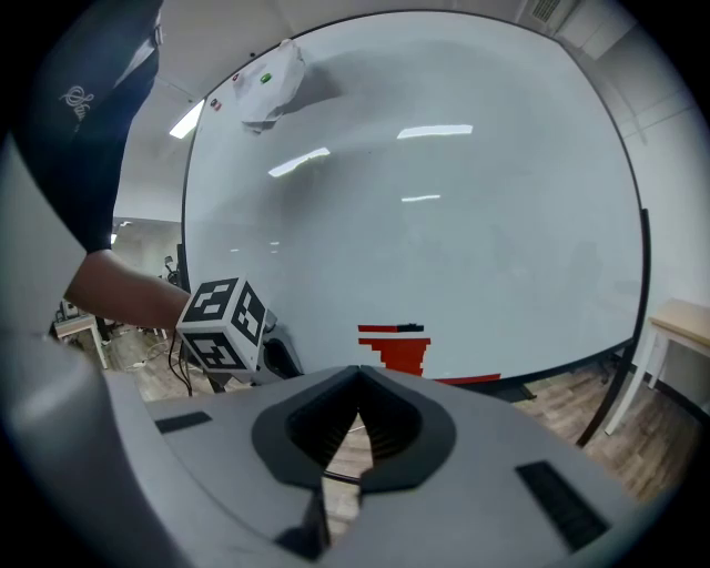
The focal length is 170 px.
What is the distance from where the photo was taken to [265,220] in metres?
0.268

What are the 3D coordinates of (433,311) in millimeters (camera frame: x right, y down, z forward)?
(105, 39, 219)

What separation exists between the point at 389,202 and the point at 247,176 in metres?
0.288

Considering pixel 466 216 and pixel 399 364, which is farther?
pixel 399 364

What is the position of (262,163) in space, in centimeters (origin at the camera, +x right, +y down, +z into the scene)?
(-18.2, -22.9, 25.4)

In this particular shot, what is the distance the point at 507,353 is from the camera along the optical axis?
19.3cm

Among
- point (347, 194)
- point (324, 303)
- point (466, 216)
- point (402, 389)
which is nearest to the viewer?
point (402, 389)

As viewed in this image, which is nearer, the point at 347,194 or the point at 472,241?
the point at 472,241

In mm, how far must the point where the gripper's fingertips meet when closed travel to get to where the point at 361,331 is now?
145

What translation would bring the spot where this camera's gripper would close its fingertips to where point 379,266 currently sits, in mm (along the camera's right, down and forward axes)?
(39, -76, 124)

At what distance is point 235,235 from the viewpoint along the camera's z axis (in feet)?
0.961

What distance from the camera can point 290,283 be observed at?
273mm

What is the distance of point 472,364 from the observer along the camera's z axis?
20.9 centimetres

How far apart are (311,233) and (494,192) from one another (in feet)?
0.901

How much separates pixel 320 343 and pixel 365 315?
0.097m

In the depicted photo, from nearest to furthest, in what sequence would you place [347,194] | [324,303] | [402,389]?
[402,389] → [347,194] → [324,303]

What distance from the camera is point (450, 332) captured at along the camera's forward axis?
8.46 inches

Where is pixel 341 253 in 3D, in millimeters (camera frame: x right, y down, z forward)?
(-24, -44, 242)

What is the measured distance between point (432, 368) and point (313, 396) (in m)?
0.227

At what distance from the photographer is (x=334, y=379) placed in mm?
78

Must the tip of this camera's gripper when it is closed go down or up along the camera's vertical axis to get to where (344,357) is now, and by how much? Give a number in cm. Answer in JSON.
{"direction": "down", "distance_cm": 7.0}

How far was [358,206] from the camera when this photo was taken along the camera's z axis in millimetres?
225

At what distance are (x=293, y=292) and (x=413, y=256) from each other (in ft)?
0.654

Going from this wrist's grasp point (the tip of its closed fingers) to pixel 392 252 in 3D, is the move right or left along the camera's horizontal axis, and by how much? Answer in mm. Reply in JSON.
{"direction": "right", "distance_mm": 55}

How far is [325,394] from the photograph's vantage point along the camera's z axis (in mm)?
65

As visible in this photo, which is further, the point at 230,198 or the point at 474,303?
the point at 230,198

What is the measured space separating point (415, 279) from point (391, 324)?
0.244 feet
